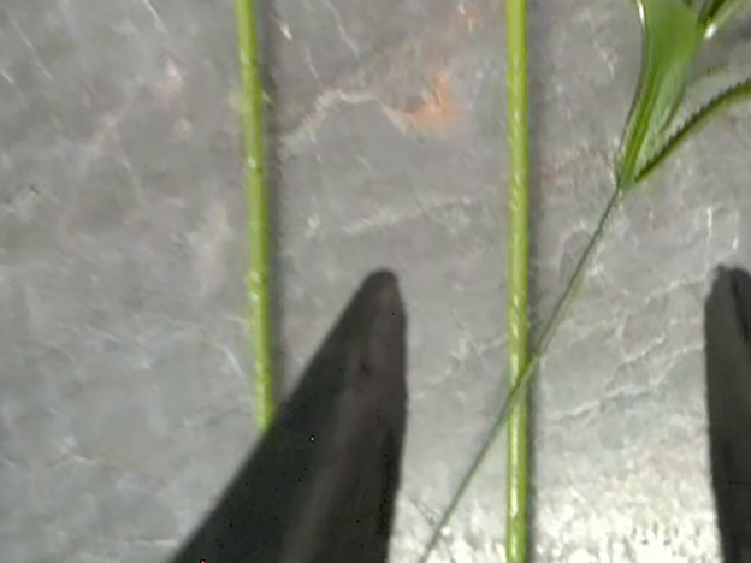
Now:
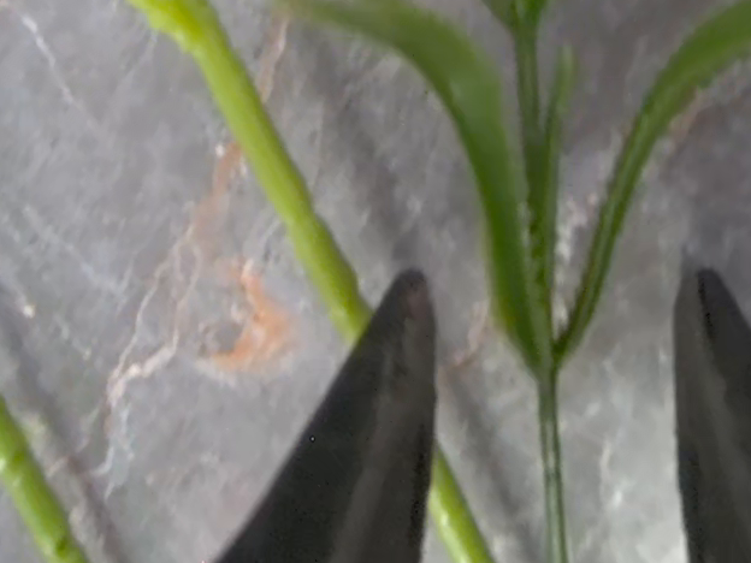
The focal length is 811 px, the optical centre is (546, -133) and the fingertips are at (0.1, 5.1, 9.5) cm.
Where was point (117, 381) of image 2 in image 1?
[327, 97]
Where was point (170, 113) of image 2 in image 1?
out of view
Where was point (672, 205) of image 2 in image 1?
[694, 149]
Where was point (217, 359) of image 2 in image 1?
[400, 111]
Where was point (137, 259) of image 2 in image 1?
[377, 39]
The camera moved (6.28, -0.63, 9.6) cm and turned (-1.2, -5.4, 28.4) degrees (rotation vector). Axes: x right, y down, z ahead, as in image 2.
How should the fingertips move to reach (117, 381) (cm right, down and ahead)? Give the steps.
Same point in image 1: (327, 97)
Lens distortion: small
With the camera's turn undone = (327, 97) rotated by (1.2, 5.4, -28.4) degrees = (533, 133)
Parallax in x = 533 - 117 = 416 px
Pixels from centre = 533 - 546 = -13 px
Depth = (focal length * move right - pixels from centre * move ahead) / parallax = (811 * 6.28 - (-13) * 9.6) / 416 = (5093.08 - (-124.8)) / 416 = 5217.88 / 416 = 12.5 cm
Right of the camera: about -6.6 cm
Down from the camera: about 7.4 cm
From the fingertips = (right, down, depth) - fingertips = (-6.6, 7.4, 12.5) - (0.1, 5.1, 9.5) = (-6.7, 2.3, 3.0) cm
Is that point where the fingertips would close? no
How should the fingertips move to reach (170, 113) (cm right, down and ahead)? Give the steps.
Same point in image 1: out of view, so can't triangulate
Depth: about 12.0 cm
Right of the camera: about -5.6 cm
Down from the camera: about 3.4 cm
From the fingertips = (right, down, depth) - fingertips = (-5.6, 3.4, 12.0) - (0.1, 5.1, 9.5) = (-5.7, -1.7, 2.5) cm
Is that point where the fingertips would close? no
